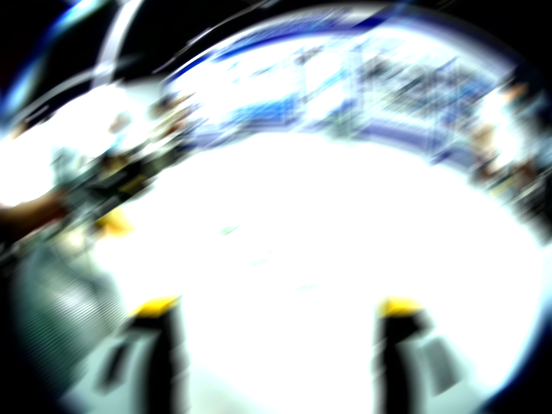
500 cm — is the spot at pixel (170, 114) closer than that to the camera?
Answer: Yes.
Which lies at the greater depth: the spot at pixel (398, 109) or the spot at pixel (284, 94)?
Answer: The spot at pixel (284, 94).
